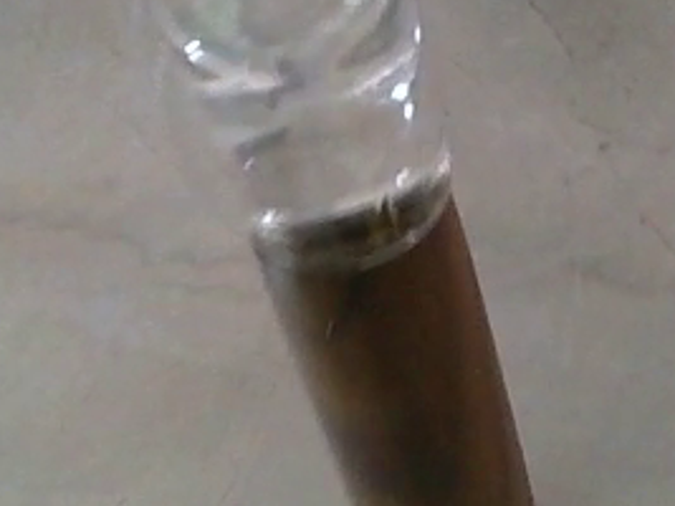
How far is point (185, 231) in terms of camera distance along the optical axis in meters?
0.204

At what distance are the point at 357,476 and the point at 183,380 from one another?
0.087 metres

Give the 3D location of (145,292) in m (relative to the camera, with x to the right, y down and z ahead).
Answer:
(-0.038, 0.008, 0.202)

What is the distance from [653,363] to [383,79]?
0.259 feet

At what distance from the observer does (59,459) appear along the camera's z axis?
19.3 cm

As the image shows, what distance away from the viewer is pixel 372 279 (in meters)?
0.090

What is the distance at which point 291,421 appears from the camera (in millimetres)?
180

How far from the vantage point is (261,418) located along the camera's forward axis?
18.3 centimetres

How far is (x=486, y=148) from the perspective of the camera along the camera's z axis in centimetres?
18.9

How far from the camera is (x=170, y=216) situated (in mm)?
207

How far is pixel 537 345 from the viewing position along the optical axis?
171 mm

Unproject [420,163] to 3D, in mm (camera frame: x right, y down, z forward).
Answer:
(16, -17, 191)

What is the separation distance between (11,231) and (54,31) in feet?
0.169

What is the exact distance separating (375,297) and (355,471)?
2.8 cm

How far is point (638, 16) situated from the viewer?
18.9cm

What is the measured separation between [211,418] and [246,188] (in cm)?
4.7

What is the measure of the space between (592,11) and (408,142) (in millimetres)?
45

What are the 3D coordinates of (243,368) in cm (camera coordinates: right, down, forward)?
(-1.7, 2.2, 18.8)
